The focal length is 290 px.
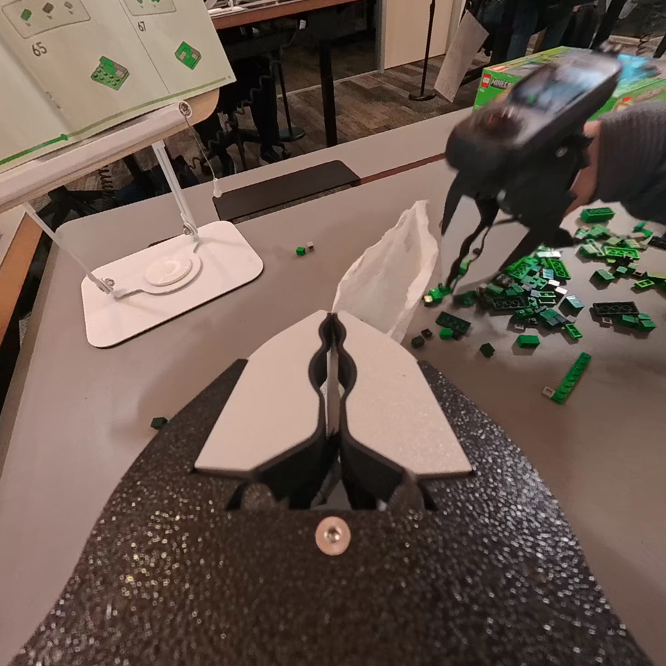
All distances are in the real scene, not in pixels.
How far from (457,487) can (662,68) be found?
0.824 meters

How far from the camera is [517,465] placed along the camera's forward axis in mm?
65

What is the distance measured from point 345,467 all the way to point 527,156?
0.189 m

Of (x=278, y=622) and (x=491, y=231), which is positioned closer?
(x=278, y=622)

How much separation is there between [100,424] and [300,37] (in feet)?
5.696

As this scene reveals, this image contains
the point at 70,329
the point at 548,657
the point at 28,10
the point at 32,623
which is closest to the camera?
the point at 548,657

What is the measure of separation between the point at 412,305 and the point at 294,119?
131.18 inches

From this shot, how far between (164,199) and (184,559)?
0.636m

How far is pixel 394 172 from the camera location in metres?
0.524

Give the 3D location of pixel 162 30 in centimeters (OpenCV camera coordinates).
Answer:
(-16.3, -29.0, 27.8)

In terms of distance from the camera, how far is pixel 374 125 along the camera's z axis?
248.6 cm

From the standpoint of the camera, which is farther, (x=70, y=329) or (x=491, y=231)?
(x=70, y=329)

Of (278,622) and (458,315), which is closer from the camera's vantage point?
(278,622)

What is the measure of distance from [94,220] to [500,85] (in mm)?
800

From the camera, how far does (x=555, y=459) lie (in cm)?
22.5

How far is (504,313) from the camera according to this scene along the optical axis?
0.314 meters

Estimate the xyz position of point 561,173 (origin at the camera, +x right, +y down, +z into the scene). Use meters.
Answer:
(0.159, -0.111, 0.204)

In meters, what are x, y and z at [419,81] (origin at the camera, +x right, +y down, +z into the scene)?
(0.913, -2.659, 3.091)

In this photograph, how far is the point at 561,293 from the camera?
31.3cm

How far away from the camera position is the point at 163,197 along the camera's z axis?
1.772ft

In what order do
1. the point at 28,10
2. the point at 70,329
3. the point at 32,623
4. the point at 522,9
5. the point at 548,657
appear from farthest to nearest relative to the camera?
the point at 522,9
the point at 70,329
the point at 28,10
the point at 32,623
the point at 548,657

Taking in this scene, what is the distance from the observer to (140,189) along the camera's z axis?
1.709 m

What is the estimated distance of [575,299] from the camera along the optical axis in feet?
1.006
